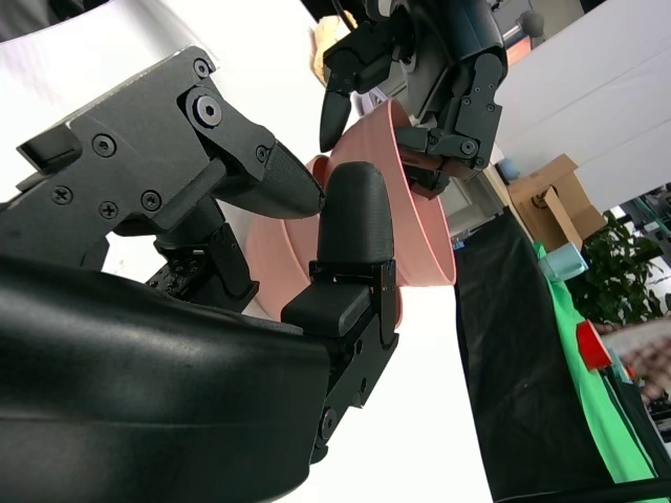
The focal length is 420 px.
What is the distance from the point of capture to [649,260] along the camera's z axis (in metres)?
3.54

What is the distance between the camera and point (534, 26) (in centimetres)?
215.3

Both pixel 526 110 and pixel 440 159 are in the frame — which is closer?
pixel 440 159

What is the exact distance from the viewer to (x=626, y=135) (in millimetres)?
2083

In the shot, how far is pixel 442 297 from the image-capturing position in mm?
604

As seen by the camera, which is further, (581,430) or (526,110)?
(526,110)

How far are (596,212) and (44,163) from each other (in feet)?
7.69

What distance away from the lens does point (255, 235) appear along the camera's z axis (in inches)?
10.88

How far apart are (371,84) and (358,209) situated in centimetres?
17.8

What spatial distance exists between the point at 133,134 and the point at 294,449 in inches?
2.46

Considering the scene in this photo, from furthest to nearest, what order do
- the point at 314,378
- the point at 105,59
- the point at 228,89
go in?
the point at 228,89 → the point at 105,59 → the point at 314,378

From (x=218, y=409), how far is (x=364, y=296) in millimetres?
59

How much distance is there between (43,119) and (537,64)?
2.25 m

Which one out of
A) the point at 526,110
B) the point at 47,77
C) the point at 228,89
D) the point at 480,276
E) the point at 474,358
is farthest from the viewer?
the point at 526,110

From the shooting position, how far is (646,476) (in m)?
0.68

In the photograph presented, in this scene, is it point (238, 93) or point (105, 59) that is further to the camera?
point (238, 93)

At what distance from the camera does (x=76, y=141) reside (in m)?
0.06

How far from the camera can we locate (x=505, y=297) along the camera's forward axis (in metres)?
0.94

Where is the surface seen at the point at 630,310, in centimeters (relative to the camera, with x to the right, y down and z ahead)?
(242.2, 46.9, 338.9)

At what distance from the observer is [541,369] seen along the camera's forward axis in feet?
2.56

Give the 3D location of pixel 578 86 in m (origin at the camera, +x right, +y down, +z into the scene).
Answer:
(1.172, -0.820, 1.998)

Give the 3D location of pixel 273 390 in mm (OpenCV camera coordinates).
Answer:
(-11, 23, 69)

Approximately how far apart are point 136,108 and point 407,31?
0.25 m
